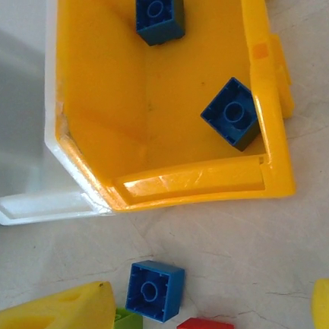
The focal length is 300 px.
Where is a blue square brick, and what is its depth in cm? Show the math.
Location: (154, 289)
Opposite edges: (128, 287), (182, 295)
Size in pixels = √((182 − 128)² + (295 − 287)²) = 55 px
Real size ≈ 3.7 cm
Distance from the camera = focal length × real size ÷ size in pixels = 300 × 3.7 ÷ 55 = 20.2 cm
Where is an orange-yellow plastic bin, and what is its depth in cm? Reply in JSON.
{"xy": [271, 137], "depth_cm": 13.6}
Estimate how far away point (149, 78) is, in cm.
23.6
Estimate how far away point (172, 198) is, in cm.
18.3
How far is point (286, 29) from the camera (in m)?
0.200
